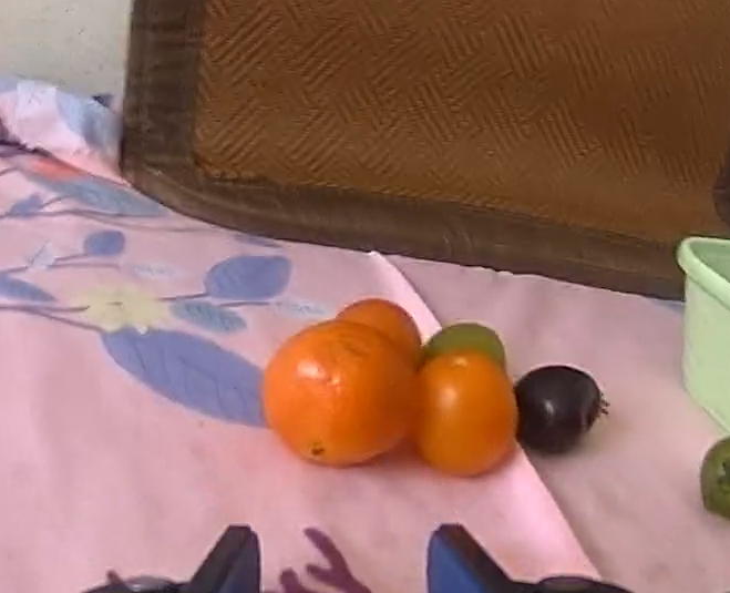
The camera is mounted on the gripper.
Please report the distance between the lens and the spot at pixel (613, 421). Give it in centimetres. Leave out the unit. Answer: 28.2
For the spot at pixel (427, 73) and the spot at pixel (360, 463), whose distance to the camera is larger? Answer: spot at pixel (427, 73)
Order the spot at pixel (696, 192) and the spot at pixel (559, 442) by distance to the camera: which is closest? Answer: spot at pixel (559, 442)
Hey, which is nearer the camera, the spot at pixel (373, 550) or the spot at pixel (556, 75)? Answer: spot at pixel (373, 550)
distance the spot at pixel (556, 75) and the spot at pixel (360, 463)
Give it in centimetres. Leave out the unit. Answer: 30.0
